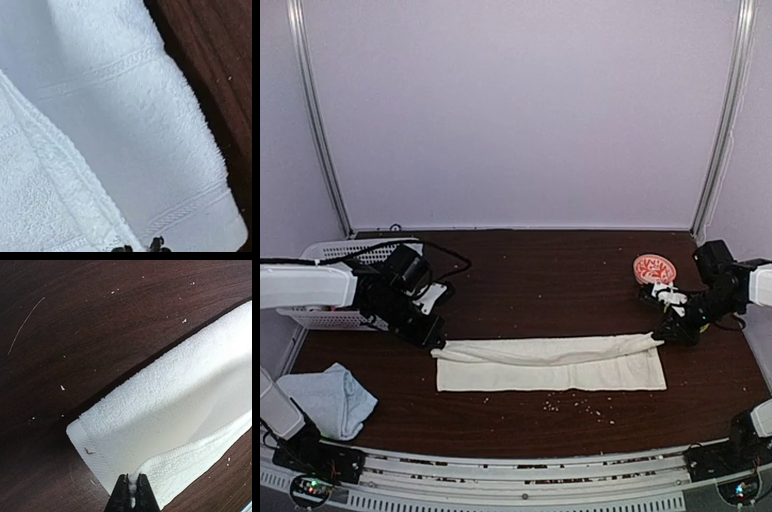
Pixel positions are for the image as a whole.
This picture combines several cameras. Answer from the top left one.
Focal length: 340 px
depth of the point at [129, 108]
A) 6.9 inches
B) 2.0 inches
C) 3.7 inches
A
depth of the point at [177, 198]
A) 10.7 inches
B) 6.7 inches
B
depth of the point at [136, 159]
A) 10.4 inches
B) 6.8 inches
B
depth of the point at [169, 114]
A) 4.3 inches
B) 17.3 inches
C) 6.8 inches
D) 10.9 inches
C
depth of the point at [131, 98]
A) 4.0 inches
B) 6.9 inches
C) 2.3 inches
B
